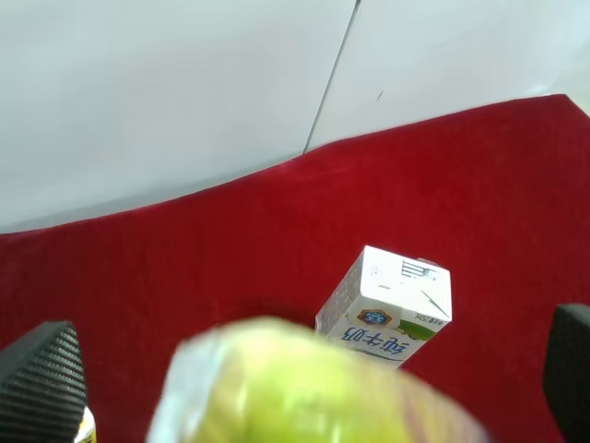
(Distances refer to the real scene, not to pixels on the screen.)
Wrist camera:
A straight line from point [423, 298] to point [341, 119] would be 26.6 cm long.
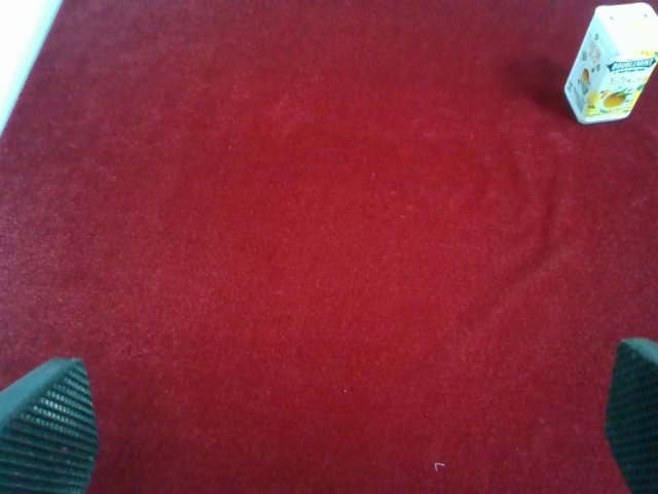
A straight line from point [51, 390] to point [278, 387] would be 27.6 cm long.
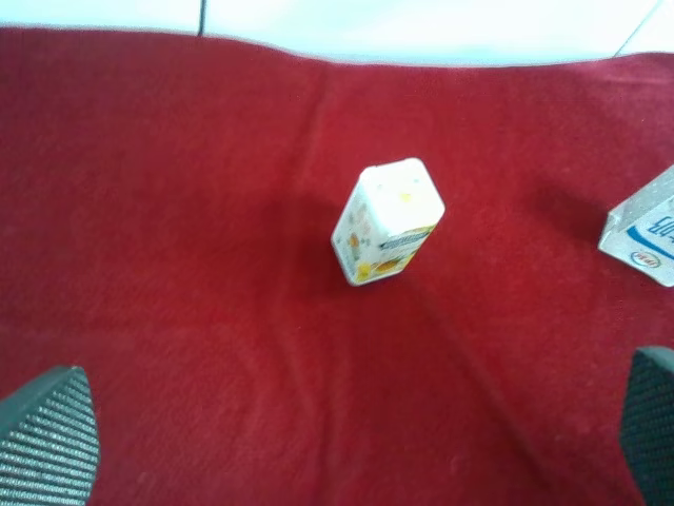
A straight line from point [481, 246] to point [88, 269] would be 27.0 cm long.
